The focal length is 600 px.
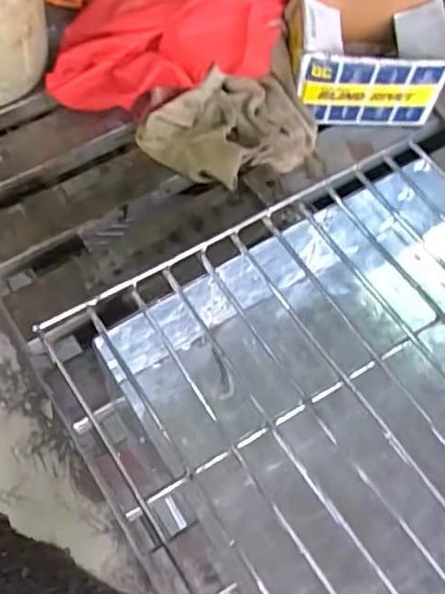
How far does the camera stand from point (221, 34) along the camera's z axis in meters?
0.542

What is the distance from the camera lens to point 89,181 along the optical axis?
0.534m

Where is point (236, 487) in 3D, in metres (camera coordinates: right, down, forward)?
(0.007, 0.103, 0.320)

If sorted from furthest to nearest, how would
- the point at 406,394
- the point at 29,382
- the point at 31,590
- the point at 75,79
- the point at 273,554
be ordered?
the point at 29,382 → the point at 75,79 → the point at 406,394 → the point at 273,554 → the point at 31,590

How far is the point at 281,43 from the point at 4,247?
308 millimetres

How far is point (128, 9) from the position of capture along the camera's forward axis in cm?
56.9

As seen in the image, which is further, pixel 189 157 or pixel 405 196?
pixel 189 157

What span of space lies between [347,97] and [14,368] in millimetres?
1056

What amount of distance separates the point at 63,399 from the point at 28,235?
15.2cm

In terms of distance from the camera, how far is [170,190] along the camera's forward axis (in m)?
0.548

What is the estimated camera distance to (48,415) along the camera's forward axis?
4.259 ft

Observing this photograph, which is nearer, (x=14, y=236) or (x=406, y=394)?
(x=406, y=394)

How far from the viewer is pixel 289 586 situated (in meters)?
0.301

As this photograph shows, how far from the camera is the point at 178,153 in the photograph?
0.537 m

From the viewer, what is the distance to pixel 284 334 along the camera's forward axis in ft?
1.181

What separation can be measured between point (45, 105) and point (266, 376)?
38.6 centimetres

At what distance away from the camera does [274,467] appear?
323 millimetres

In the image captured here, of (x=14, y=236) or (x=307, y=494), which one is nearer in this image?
(x=307, y=494)

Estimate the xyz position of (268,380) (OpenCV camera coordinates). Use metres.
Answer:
(0.027, 0.049, 0.348)

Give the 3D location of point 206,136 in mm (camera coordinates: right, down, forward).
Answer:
(-14, -141, 537)

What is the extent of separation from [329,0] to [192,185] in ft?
0.659

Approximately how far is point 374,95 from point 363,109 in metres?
0.018

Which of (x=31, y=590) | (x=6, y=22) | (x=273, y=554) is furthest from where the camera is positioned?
(x=6, y=22)
